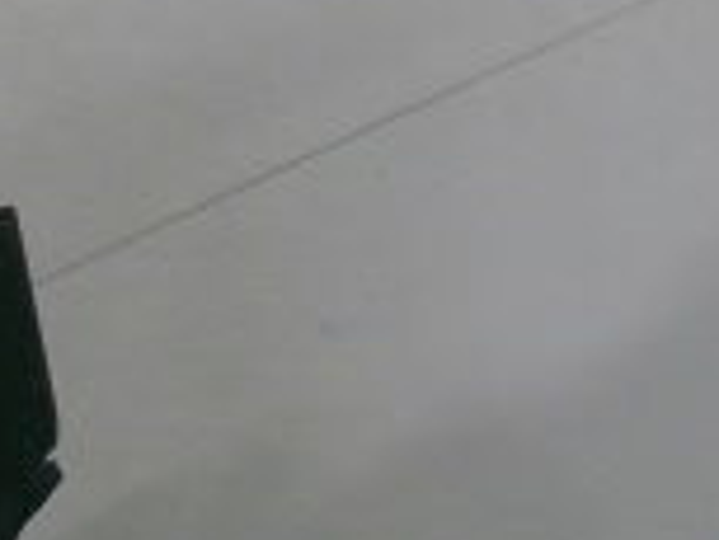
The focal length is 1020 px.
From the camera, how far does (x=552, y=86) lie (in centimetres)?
15.9

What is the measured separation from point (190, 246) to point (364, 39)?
0.144 feet

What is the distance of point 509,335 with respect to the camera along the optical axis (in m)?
0.14

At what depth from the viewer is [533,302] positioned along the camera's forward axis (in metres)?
0.14

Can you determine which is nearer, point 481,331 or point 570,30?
point 481,331

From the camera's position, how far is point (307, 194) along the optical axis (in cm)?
14.8

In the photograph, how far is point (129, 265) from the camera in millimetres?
141

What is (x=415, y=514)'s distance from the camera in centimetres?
12.7

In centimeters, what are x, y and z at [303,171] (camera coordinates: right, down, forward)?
(-0.7, -1.4, 14.9)

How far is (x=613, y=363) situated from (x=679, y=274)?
0.060ft

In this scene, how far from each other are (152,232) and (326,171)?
0.03 m

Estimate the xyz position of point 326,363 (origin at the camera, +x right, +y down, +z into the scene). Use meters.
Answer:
(-0.004, 0.013, 0.136)

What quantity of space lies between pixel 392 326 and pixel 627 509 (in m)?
0.04

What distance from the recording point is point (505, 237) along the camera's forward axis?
0.15 m

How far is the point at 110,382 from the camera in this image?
0.13 m

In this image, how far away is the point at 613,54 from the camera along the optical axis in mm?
163

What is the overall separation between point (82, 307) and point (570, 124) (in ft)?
0.25

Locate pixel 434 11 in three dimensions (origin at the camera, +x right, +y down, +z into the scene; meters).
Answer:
(0.012, -0.041, 0.164)

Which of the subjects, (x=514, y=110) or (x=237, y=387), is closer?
(x=237, y=387)

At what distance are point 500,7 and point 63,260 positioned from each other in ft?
0.26
